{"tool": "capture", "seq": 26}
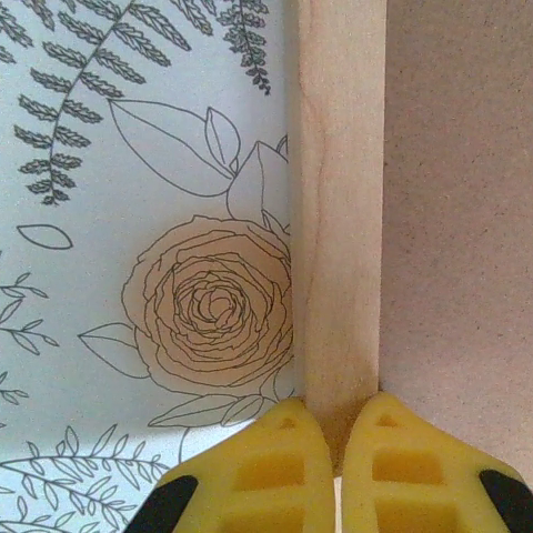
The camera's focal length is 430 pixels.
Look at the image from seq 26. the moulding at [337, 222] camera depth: 0.084 metres.
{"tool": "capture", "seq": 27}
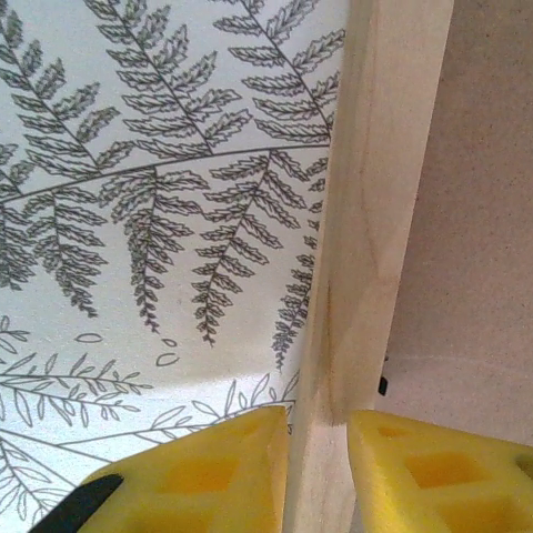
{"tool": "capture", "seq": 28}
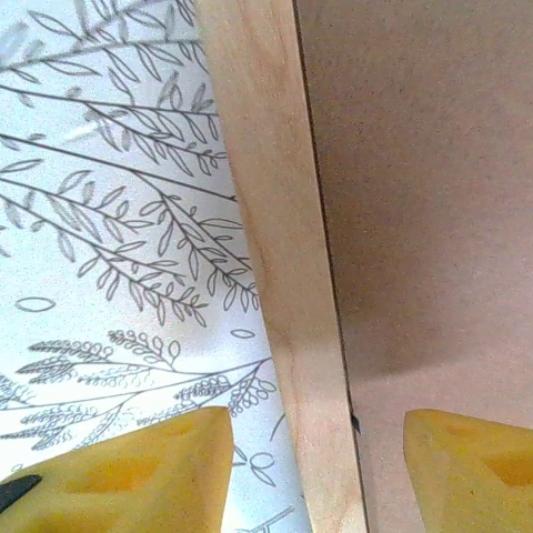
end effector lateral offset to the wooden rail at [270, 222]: Left: 0.013 metres.
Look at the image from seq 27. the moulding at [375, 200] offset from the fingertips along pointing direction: 0.021 metres.
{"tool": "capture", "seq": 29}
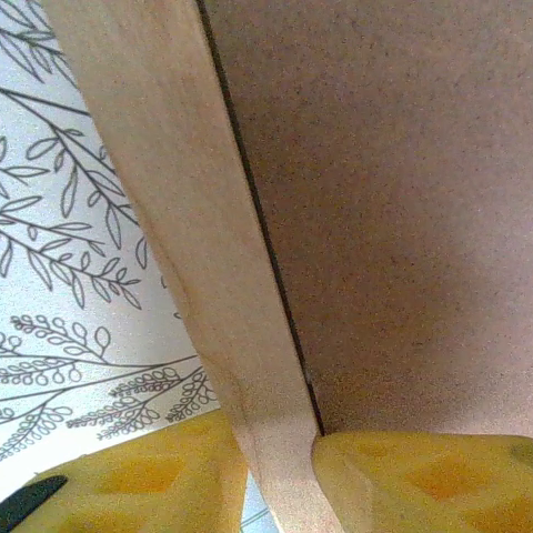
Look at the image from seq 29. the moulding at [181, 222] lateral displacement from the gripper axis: Left: 0.022 metres.
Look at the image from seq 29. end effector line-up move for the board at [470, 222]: Right: 0.022 metres, up: 0.046 metres.
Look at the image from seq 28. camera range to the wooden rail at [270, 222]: 0.080 metres.
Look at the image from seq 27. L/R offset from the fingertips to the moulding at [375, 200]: Right: 0.008 metres.
